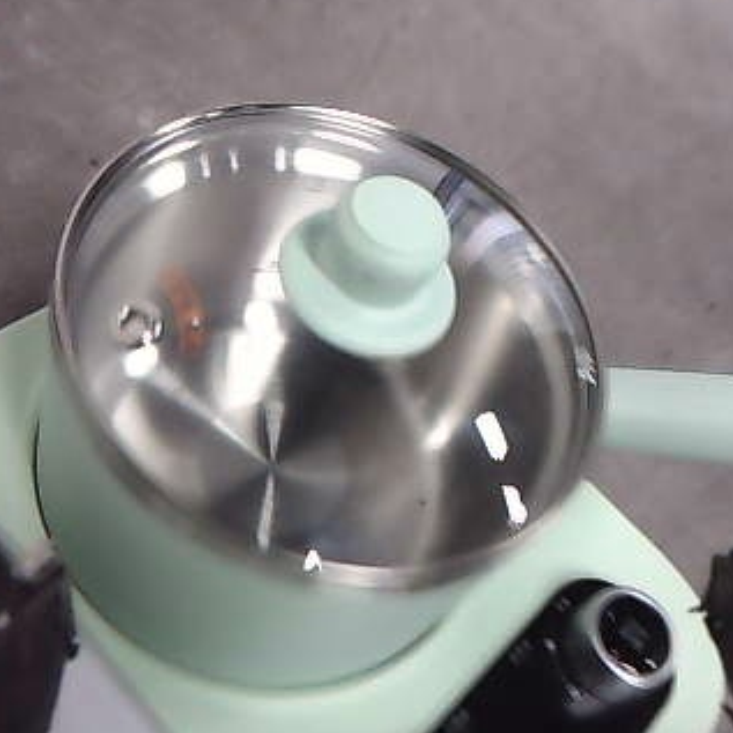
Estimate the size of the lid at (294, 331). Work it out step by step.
Real size ≈ 15.4 cm
Edge pixels: (58, 255), (593, 428)
Apparent size = √((593 - 58)² + (428 - 255)²) = 562 px
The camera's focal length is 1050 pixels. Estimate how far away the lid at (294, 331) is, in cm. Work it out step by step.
Depth = focal length · real size / apparent size = 1050 · 15.4 / 562 = 28.8 cm
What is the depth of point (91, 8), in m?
0.543
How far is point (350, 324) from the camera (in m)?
0.267
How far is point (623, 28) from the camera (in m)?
0.698
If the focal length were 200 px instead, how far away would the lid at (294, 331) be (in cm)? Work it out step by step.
Depth = focal length · real size / apparent size = 200 · 15.4 / 562 = 5.5 cm
